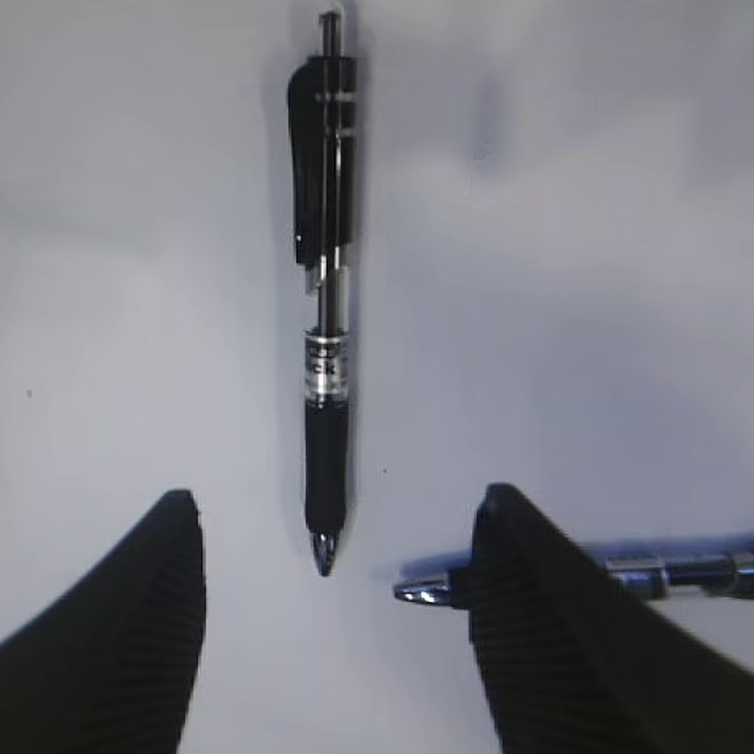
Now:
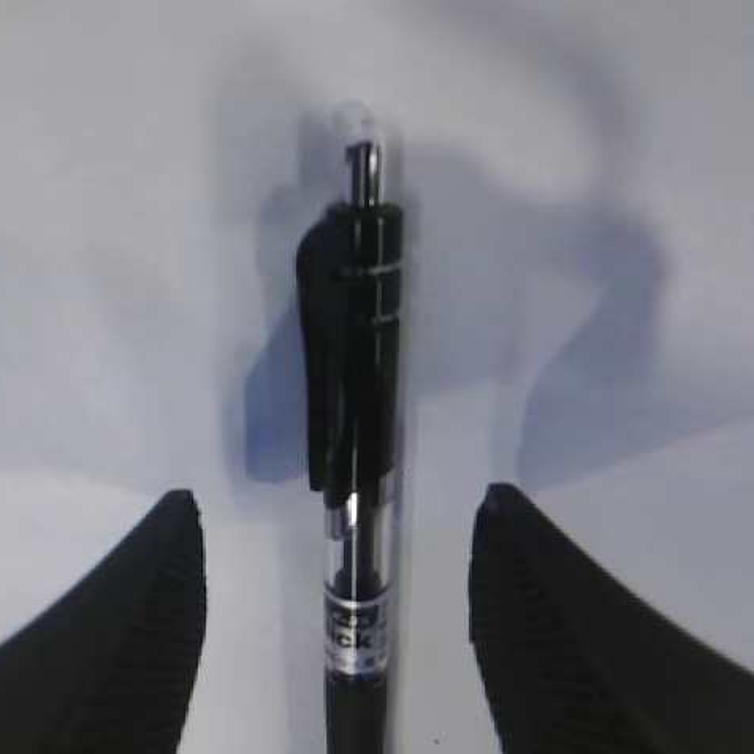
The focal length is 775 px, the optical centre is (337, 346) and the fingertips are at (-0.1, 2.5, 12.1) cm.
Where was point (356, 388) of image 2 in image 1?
[325, 177]
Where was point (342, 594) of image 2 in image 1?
[316, 333]
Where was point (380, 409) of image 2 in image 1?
[342, 194]
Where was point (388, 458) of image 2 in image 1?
[348, 234]
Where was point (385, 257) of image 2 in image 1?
[344, 87]
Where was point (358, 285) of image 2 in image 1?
[326, 107]
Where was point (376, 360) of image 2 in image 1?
[338, 162]
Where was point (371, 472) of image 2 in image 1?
[335, 239]
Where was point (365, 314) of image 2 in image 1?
[331, 126]
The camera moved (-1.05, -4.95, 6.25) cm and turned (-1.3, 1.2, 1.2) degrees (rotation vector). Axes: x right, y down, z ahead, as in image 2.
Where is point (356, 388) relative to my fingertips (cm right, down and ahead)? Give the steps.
In image 1: (325, 177)
Lens distortion: small
Without the rotation = (325, 177) rotated by (1.3, -1.2, -1.2) degrees = (305, 159)
Disparity in y = 159 − 388 = -229 px
Pixels from centre = 159 − 346 = -187 px
Depth = (focal length × move down − pixels from centre × move ahead) ÷ disparity = (775 × (-4.95) − (-187) × 6.25) ÷ (-229) = (-3836.25 − (-1168.75)) ÷ (-229) = -2667.5 ÷ (-229) = 11.6 cm
Right of the camera = (x − centre x) × depth ÷ focal length = (356 − 337) × 11.6 ÷ 775 = 0.3 cm
Down from the camera = (y − centre y) × depth ÷ focal length = (388 − 346) × 11.6 ÷ 775 = 0.6 cm
From the fingertips = (right, down, depth) − fingertips = (0.3, 0.6, 11.6) − (-0.1, 2.5, 12.1) = (0.4, -1.9, -0.5) cm
Would closing now pinch that exact spot? no
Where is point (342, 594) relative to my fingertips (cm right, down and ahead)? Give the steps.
In image 1: (316, 333)
Lens distortion: small
Without the rotation = (316, 333) rotated by (1.3, -1.2, -1.2) degrees = (299, 316)
Disparity in y = 316 − 594 = -278 px
Pixels from centre = 316 − 346 = -30 px
Depth = (focal length × move down − pixels from centre × move ahead) ÷ disparity = (775 × (-4.95) − (-30) × 6.25) ÷ (-278) = (-3836.25 − (-187.5)) ÷ (-278) = -3648.75 ÷ (-278) = 13.1 cm
Right of the camera = (x − centre x) × depth ÷ focal length = (342 − 337) × 13.1 ÷ 775 = 0.1 cm
Down from the camera = (y − centre y) × depth ÷ focal length = (594 − 346) × 13.1 ÷ 775 = 4.2 cm
From the fingertips = (right, down, depth) − fingertips = (0.1, 4.2, 13.1) − (-0.1, 2.5, 12.1) = (0.2, 1.7, 1.0) cm
Would closing now pinch that exact spot? no
